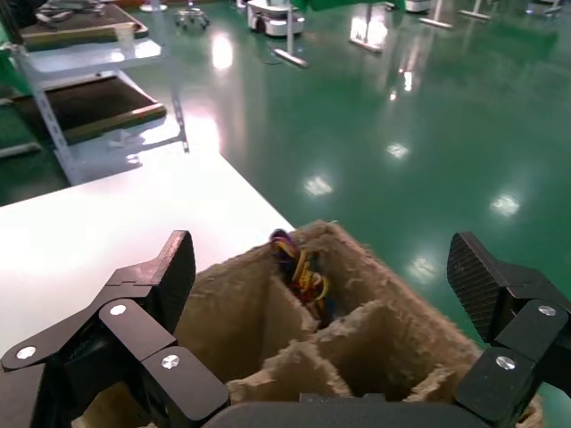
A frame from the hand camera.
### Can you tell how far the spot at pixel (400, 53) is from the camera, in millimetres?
3573 mm.

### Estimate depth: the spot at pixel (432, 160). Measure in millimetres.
2204 mm.

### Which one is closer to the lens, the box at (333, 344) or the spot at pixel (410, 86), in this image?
The box at (333, 344).

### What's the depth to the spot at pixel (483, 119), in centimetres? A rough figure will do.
259 cm.

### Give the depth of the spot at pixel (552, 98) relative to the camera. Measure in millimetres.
2823 mm.

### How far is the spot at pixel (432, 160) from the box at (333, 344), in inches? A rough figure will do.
81 in.

